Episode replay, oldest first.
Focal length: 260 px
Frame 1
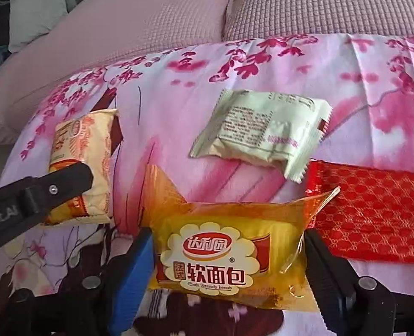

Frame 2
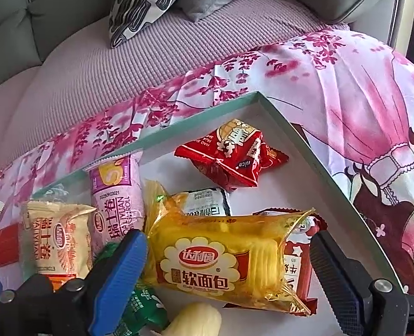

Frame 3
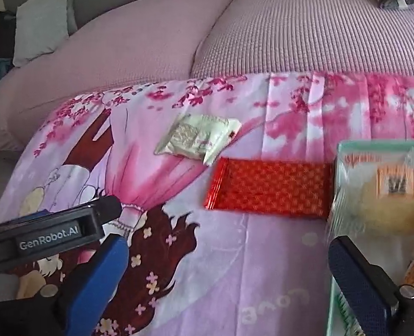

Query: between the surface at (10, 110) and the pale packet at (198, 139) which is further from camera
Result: the surface at (10, 110)
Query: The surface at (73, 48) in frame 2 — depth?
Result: roughly 57.3 cm
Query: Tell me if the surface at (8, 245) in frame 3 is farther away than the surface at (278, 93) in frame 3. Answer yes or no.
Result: no
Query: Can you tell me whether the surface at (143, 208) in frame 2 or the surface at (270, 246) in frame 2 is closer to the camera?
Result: the surface at (270, 246) in frame 2
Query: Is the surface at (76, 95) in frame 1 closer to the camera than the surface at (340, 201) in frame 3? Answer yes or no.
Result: no
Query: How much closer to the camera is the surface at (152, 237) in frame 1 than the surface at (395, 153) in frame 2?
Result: 9.2 cm
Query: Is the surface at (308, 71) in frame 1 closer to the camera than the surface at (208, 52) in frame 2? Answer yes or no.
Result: yes
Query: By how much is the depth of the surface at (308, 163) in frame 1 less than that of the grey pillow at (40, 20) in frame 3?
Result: 73.3 cm
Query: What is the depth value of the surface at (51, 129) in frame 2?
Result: roughly 38.9 cm
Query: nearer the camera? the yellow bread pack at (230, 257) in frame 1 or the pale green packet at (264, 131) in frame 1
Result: the yellow bread pack
